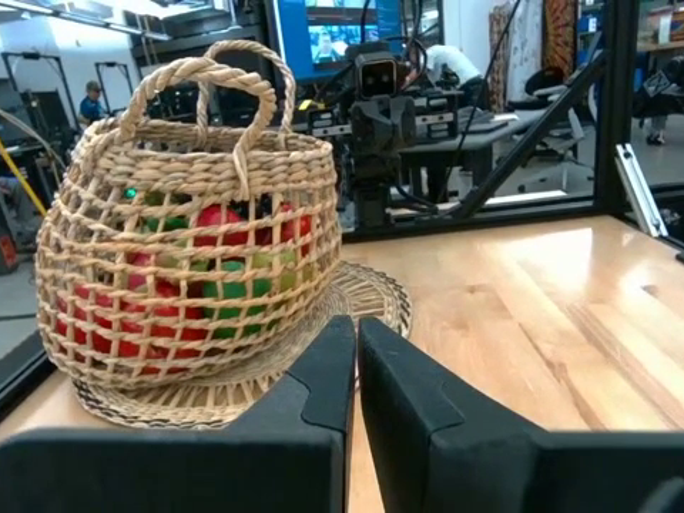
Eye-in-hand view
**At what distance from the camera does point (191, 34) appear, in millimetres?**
Approximately 5148 millimetres.

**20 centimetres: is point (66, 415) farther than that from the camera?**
yes

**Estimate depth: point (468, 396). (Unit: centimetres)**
It's about 6.8 centimetres away.

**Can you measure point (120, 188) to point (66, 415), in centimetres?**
Looks like 21.5 centimetres.

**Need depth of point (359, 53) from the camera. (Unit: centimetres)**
It's roughly 59.7 centimetres from the lens.

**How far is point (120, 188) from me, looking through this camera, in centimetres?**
Around 35.5 centimetres.

